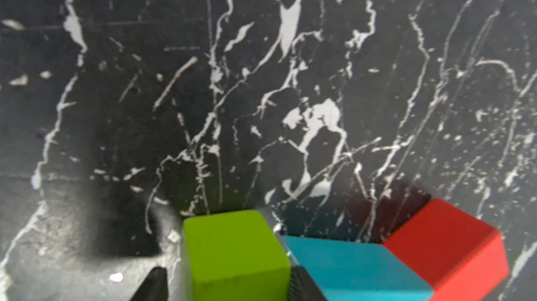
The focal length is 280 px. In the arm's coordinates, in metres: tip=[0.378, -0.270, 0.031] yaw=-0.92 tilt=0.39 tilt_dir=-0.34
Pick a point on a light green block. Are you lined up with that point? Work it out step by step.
Light green block: pixel (234, 291)
Spot straight below the gripper: (229, 283)
Offset right in the picture ≈ -0.004 m
Offset up in the picture ≈ 0.010 m (as if seen from straight overhead; perspective puts the point's pixel below the landing spot)
Picture right, in the arm's axes = (cos(yaw), sin(yaw)) = (cos(-0.92), sin(-0.92)) = (0.606, -0.796)
Picture up, in the arm's axes = (-sin(yaw), cos(yaw)) = (0.796, 0.606)
Move = offset right · picture right + offset up · picture up = -0.004 · (0.606, -0.796) + 0.010 · (0.796, 0.606) = (0.006, 0.009) m
Target = tip + move = (0.378, -0.270) + (0.006, 0.009) = (0.384, -0.261) m
Distance to move = √(0.006² + 0.009²) = 0.011 m
Lined up (within 0.02 m)? 0.011 < 0.02, so yes
